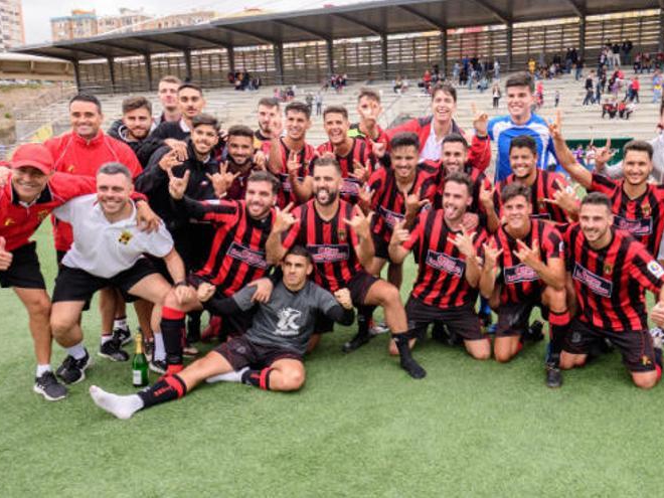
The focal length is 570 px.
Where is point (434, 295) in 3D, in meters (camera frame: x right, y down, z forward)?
(0.81, 0.37, 4.49)

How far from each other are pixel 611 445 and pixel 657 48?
95.8ft

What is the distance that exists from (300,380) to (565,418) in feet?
5.41

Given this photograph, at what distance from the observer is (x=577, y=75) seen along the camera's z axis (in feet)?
85.5

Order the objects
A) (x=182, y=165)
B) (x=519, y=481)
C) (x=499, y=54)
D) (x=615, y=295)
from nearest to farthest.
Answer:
(x=519, y=481) < (x=615, y=295) < (x=182, y=165) < (x=499, y=54)

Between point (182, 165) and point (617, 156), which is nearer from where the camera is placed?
point (182, 165)

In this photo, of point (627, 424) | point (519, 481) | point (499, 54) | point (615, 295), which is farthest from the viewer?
point (499, 54)

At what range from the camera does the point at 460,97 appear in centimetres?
2687

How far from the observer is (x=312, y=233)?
4.39 meters

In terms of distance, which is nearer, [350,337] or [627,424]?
[627,424]

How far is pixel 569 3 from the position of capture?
1004 inches

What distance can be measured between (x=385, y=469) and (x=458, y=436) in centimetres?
52

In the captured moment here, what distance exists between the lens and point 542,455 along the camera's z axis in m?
2.85

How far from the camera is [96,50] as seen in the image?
1441 inches

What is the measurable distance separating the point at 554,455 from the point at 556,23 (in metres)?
30.1

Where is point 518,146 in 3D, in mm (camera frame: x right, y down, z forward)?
(1462, -804, 4370)

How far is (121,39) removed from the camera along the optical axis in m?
33.6

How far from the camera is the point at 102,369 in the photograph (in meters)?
4.33

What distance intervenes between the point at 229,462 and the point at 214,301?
1.49 meters

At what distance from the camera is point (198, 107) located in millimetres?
5205

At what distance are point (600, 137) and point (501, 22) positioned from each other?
10.8 meters

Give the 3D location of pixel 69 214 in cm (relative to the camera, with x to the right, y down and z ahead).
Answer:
(-181, -24, 408)

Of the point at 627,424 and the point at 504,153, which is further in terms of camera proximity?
the point at 504,153
